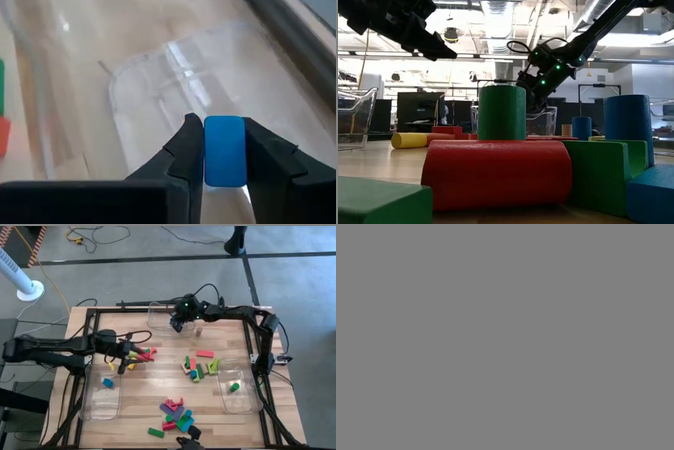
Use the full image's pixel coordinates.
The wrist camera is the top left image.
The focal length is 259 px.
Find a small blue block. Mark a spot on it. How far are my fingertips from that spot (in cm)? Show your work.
Where the fingertips would meet: at (223, 128), depth ≈ 10.9 cm
Small blue block: at (224, 150), depth ≈ 9.2 cm
Forward = object depth − fingertip depth = 9.2 − 10.9 = -1.7 cm
Right of the fingertips ≈ -0.1 cm
Down from the fingertips ≈ 0.5 cm
Total distance = √(forward² + right² + down²) = √((-1.7)² + (-0.1)² + 0.5²) = 1.8 cm
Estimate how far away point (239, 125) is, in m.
0.096
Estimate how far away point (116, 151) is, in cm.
19.8
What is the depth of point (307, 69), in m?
0.210
